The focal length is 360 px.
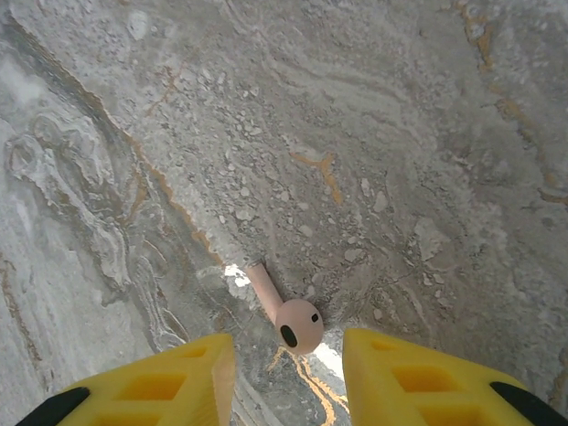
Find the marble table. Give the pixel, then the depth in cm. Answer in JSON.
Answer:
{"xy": [375, 129], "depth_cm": 9.7}

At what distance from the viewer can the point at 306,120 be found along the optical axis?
4.14 inches

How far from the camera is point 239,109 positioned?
0.379 feet

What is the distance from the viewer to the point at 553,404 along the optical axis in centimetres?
8.5

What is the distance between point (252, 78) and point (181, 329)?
96 millimetres

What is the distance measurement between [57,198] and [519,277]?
18.2 centimetres

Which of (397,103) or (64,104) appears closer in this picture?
(397,103)

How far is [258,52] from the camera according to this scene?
0.362ft

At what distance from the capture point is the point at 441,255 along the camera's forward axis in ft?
0.30

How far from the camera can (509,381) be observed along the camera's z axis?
6.3 centimetres

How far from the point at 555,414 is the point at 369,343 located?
1.36 inches

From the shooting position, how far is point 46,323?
18.0cm

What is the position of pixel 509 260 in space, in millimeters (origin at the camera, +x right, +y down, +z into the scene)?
(54, 11, 86)

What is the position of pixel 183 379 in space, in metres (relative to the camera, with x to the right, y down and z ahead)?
(-0.020, 0.032, 0.069)

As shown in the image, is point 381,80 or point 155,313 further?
point 155,313

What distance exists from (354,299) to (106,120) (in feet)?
0.39

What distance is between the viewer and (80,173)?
15.5 centimetres

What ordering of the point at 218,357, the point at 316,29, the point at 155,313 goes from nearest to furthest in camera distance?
the point at 218,357 < the point at 316,29 < the point at 155,313
